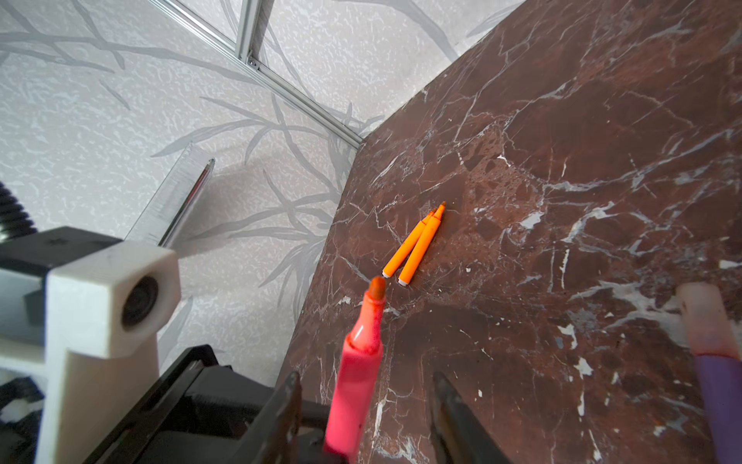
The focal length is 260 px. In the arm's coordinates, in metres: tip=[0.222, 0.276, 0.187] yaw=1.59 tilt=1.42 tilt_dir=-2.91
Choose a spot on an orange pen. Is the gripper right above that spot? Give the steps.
Orange pen: pixel (418, 252)
Where the gripper would land: (367, 386)
Error right in the image: about -0.080 m, ignoring height (the point only appears right of the landing spot because of the viewpoint)
Error up in the image: about 0.214 m
Image right, in the arm's axes = (cos(yaw), sin(yaw)) = (cos(1.59), sin(1.59)) = (-0.019, 1.000)
Image up, in the arm's axes = (-sin(yaw), cos(yaw)) = (-1.000, -0.019)
Move = error right * image right + error up * image up = -0.080 * (-0.019, 1.000) + 0.214 * (-1.000, -0.019) = (-0.212, -0.084) m
New position = tip + move = (0.222, 0.276) + (-0.212, -0.084) = (0.010, 0.192) m
Length of the move = sqrt((-0.212)^2 + (-0.084)^2) = 0.228 m
Lined up (within 0.02 m)? 0.228 >= 0.02, so no
